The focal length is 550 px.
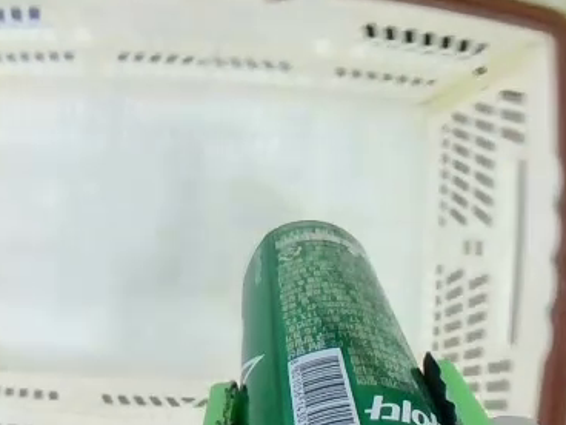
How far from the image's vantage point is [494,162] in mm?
325

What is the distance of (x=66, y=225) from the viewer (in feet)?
1.34

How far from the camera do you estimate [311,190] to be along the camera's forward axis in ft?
1.42

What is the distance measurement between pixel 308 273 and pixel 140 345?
280 millimetres

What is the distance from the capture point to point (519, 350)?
0.27 meters

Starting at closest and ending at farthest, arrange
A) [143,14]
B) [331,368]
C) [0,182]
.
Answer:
[331,368] < [143,14] < [0,182]

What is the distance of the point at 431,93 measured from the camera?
1.347 ft

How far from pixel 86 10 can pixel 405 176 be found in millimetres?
274

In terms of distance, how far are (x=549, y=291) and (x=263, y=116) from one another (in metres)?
0.26

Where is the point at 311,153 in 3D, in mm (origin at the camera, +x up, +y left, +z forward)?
(47, -22, 433)

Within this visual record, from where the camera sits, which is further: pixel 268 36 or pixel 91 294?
pixel 91 294

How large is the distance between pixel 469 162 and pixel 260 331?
0.26 m

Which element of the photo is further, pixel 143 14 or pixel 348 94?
pixel 348 94

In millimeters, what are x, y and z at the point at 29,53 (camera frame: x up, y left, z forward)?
(114, 175, 350)

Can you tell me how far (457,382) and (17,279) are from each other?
1.225 feet

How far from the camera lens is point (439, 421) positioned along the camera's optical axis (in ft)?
0.39

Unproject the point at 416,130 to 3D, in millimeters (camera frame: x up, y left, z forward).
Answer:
(69, -108, 443)

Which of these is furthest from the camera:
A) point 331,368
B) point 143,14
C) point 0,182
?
point 0,182

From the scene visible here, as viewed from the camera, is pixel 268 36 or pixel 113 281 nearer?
pixel 268 36

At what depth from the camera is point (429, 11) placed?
26.2cm

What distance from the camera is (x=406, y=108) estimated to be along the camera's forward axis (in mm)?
443

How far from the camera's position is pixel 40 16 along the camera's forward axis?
28.5 centimetres

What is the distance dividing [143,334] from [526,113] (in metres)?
0.31
